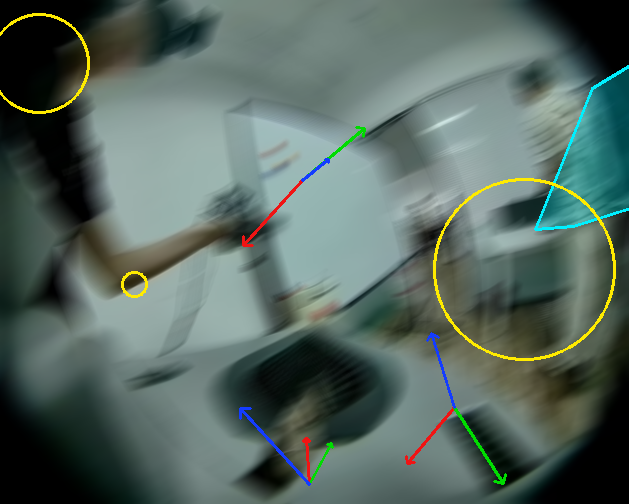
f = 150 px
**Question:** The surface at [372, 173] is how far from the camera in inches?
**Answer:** 36.0

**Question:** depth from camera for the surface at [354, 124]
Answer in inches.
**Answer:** 63.0

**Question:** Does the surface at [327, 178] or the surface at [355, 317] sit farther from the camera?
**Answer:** surface at [355, 317]

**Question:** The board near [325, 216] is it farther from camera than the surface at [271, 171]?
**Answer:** yes

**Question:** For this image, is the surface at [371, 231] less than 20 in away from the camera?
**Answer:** no

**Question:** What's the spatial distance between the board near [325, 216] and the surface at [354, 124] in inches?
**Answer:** 75.4

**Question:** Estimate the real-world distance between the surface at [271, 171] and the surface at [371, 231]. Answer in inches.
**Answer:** 22.7

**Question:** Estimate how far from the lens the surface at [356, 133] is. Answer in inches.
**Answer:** 63.8

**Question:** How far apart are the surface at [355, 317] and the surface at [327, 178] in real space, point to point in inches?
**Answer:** 53.8

